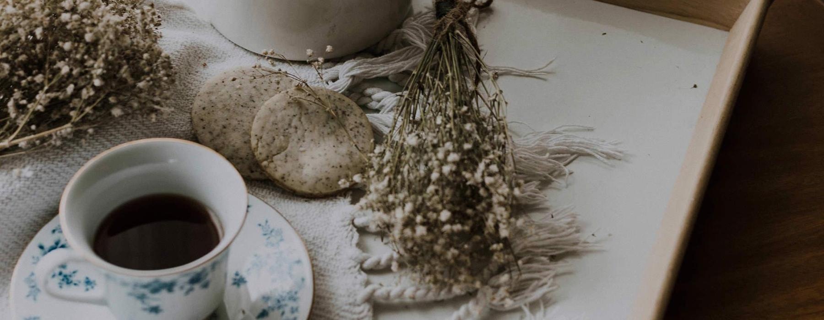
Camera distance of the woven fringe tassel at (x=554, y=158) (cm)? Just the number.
53.6

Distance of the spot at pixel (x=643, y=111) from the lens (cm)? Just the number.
56.7

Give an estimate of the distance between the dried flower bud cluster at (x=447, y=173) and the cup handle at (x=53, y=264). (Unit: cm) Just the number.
17.2

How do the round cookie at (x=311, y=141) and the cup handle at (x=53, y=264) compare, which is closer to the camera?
cup handle

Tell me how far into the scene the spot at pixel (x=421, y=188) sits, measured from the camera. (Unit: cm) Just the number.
45.7

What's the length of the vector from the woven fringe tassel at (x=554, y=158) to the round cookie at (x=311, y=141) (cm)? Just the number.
13.3

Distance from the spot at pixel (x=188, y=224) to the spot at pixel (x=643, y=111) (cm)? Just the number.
27.6

